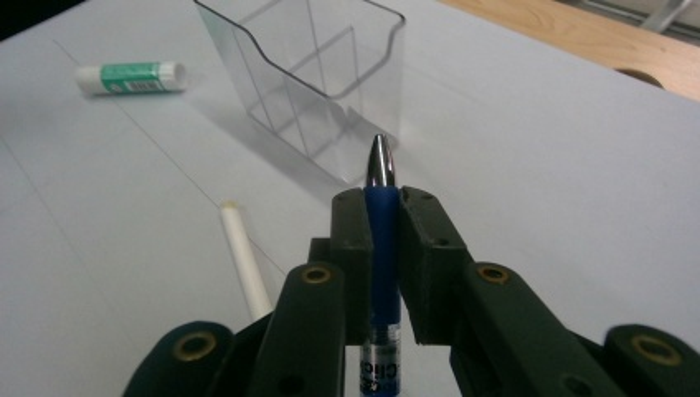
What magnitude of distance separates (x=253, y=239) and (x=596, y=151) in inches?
9.92

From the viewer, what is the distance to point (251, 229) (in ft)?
0.820

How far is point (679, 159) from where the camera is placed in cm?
24.7

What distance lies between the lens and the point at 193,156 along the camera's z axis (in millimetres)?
291

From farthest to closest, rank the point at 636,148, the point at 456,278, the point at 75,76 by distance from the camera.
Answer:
the point at 75,76 > the point at 636,148 > the point at 456,278

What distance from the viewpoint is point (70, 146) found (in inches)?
12.21

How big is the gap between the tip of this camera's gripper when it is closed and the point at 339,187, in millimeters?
151

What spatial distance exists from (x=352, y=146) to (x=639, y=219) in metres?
0.189

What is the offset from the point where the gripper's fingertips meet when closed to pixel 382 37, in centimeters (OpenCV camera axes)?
(1.1, -10.2, 10.2)

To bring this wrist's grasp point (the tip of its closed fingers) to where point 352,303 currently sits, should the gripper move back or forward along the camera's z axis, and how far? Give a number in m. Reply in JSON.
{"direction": "back", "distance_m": 0.040}

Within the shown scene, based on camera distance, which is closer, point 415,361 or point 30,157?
point 415,361

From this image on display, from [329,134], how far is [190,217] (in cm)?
12.5

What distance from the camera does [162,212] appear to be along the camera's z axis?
264mm

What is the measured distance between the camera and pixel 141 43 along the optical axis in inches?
15.04

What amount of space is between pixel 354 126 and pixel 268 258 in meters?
0.102

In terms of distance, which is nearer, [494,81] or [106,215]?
[106,215]

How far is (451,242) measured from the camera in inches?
2.83

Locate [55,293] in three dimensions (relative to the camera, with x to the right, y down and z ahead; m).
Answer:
(-0.197, 0.064, 0.238)

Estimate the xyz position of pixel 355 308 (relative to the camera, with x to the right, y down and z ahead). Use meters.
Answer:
(0.001, 0.022, 0.073)

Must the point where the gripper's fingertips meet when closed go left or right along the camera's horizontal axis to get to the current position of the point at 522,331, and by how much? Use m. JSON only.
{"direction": "right", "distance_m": 0.017}

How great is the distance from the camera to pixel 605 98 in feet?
0.922

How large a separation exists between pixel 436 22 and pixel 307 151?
20.3cm

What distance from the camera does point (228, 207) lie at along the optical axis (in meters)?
0.250

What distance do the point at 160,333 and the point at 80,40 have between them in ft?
1.193

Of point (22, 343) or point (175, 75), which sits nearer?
point (22, 343)

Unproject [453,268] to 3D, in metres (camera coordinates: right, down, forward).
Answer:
(0.020, 0.014, 0.071)

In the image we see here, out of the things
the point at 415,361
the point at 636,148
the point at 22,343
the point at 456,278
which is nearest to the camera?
the point at 456,278
